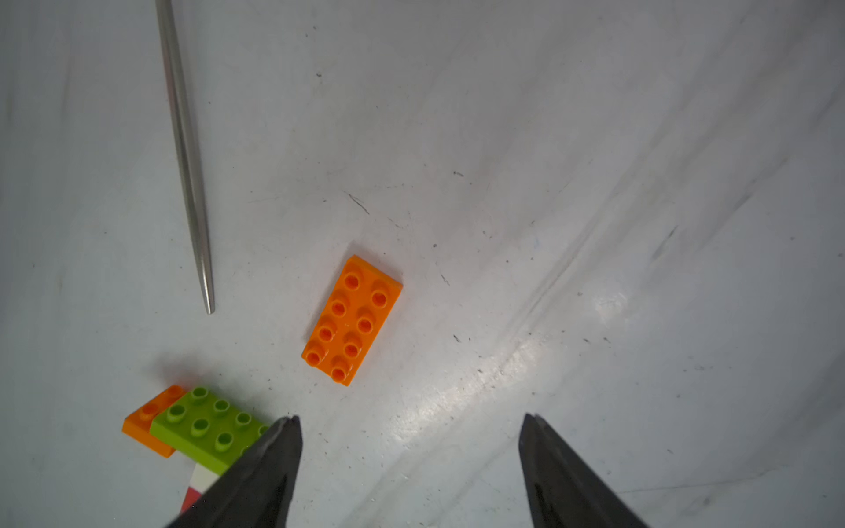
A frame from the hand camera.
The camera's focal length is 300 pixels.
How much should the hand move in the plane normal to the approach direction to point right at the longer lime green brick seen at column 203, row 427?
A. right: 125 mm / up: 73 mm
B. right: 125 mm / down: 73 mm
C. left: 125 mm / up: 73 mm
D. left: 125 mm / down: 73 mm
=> D
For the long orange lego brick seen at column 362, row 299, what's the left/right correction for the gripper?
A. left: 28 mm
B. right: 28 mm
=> A
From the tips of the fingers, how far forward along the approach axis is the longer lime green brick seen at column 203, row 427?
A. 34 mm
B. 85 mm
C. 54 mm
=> C
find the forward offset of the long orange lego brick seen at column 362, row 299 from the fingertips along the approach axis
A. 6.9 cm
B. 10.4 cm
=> A
